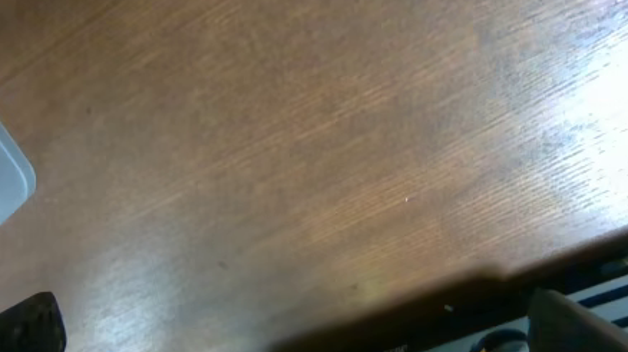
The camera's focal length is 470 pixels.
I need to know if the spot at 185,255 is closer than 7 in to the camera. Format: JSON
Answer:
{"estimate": false}
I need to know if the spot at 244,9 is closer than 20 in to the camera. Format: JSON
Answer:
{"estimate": true}
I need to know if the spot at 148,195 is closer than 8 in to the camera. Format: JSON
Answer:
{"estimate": false}
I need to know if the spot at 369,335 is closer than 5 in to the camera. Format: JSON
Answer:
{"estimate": false}
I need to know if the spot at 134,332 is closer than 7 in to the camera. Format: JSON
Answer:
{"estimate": false}
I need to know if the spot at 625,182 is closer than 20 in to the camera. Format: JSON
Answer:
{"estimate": true}
